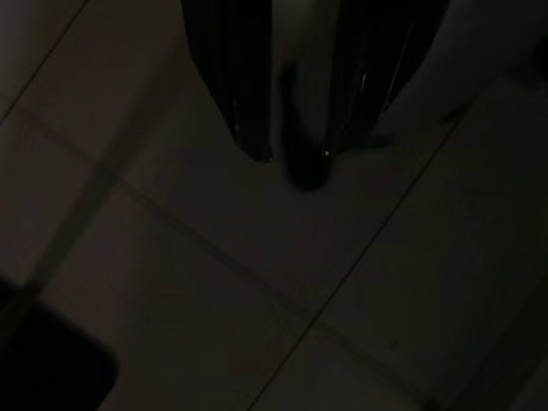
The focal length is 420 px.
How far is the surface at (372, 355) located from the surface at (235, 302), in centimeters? About 24.7 cm.
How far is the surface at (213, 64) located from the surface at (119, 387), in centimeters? About 75.4 cm.
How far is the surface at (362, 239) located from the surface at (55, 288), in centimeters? About 51.2 cm.
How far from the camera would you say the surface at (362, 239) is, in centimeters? About 69.8 cm.
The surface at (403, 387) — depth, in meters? About 0.717 m.
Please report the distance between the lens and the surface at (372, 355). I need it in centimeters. About 71.2 cm.
